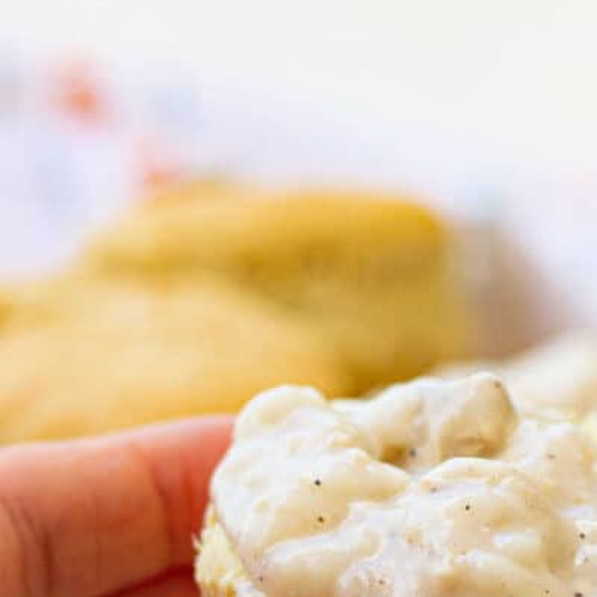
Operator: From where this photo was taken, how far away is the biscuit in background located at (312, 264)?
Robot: 17 inches
